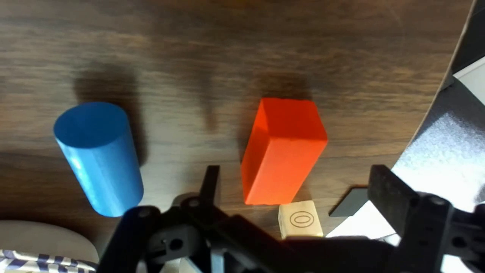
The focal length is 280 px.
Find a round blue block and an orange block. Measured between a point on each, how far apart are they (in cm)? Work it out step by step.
Round blue block: at (100, 159), depth: about 11.9 cm
Orange block: at (284, 170), depth: about 13.9 cm
Gap in the image plane: about 8.2 cm
Depth gap = 13.9 - 11.9 = 2.0 cm
Straight-line distance = sqrt(gap in the image plane^2 + depth gap^2) = sqrt(8.2^2 + 2.0^2) = 8.4 cm
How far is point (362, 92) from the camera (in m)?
0.148
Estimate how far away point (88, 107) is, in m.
0.128
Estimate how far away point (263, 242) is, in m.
0.085
